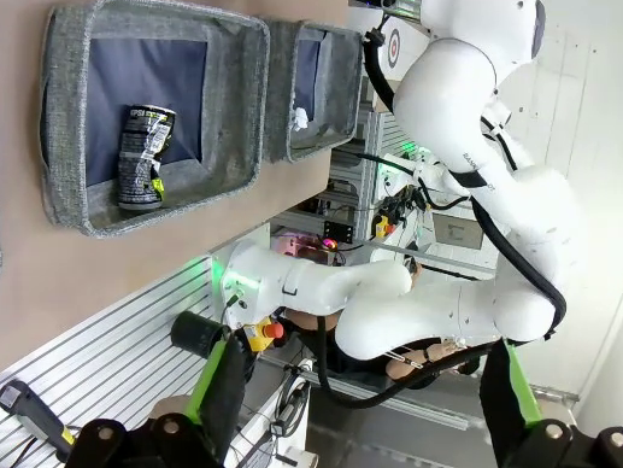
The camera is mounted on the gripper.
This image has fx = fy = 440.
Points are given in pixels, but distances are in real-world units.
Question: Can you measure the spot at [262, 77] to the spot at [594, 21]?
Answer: approximately 326.0 cm

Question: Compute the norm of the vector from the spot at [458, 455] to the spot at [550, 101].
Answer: approximately 293.8 cm

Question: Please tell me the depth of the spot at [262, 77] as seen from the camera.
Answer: approximately 54.5 cm

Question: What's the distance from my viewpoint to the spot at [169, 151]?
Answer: approximately 52.9 cm

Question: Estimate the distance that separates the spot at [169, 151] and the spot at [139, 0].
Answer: approximately 22.3 cm

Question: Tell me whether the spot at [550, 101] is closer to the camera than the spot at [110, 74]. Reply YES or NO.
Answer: NO

